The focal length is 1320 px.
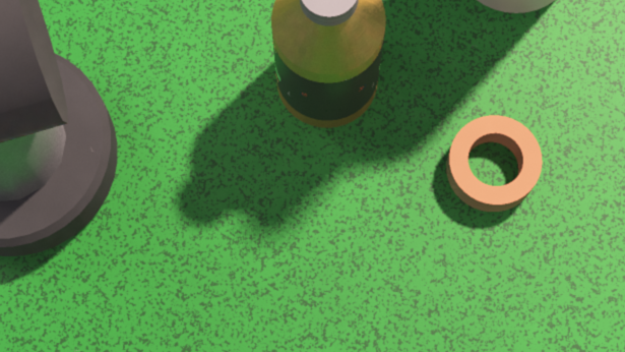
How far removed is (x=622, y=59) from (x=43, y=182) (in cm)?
35.1

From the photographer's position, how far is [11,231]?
2.418ft

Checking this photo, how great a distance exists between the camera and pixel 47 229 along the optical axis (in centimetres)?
73.8

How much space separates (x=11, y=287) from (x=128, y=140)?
0.110 meters

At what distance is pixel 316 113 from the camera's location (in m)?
0.762

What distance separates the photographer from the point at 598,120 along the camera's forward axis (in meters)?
0.788

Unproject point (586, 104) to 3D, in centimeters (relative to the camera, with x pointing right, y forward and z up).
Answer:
(16.4, 79.1, 4.3)

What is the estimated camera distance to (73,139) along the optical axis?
0.750m

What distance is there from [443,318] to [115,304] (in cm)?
19.0

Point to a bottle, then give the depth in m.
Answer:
(327, 44), 0.679 m

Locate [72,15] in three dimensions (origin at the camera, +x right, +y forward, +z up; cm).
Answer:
(-14.7, 80.6, 9.8)

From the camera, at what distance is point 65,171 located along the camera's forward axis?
2.446 feet

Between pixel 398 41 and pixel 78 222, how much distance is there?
221 millimetres

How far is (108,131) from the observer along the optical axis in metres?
0.754

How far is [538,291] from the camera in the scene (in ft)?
2.503
